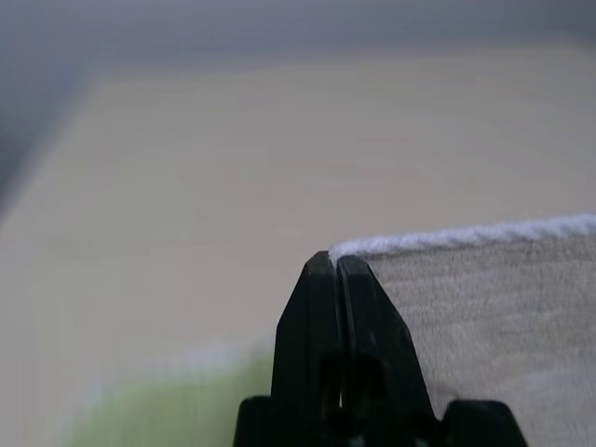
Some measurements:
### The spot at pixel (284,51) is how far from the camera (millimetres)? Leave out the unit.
685

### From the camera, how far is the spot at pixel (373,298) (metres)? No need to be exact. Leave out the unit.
0.09

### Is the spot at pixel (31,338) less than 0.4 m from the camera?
Yes.

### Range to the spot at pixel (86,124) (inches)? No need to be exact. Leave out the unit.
21

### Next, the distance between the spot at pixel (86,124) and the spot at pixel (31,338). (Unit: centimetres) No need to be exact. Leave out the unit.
37

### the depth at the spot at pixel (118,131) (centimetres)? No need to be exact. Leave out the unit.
53

